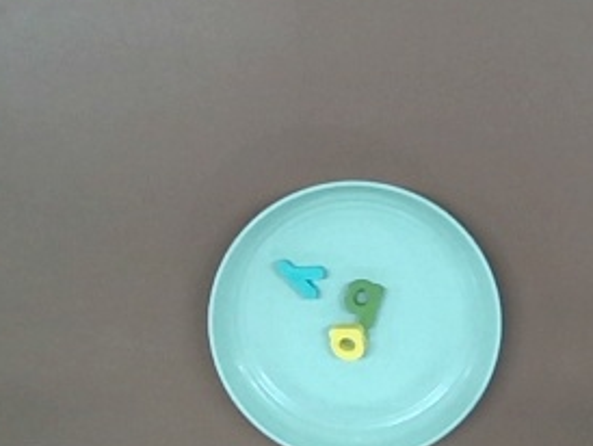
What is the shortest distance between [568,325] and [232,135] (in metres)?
0.266

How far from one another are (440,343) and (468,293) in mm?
42

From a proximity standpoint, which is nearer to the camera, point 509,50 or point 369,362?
point 509,50

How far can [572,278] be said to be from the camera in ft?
1.845

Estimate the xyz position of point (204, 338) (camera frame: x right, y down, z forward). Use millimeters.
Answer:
(-64, 83, 604)

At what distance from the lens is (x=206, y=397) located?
611 mm

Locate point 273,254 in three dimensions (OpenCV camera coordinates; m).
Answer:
(-0.014, 0.022, 0.580)

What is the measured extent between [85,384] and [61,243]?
0.104 metres

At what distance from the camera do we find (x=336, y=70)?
0.563m

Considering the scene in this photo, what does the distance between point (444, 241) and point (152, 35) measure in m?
0.239

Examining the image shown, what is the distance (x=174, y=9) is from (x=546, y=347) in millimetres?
343

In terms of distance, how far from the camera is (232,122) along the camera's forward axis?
22.72 inches

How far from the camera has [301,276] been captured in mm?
577

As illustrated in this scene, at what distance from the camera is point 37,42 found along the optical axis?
0.586 meters

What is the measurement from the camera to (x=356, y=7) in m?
0.555

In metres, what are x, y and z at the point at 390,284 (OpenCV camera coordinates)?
(0.066, 0.043, 0.575)

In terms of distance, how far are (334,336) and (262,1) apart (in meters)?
0.232

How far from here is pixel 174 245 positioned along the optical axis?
0.596m

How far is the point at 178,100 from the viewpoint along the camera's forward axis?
0.580 meters

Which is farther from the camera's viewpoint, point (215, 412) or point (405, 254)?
point (215, 412)
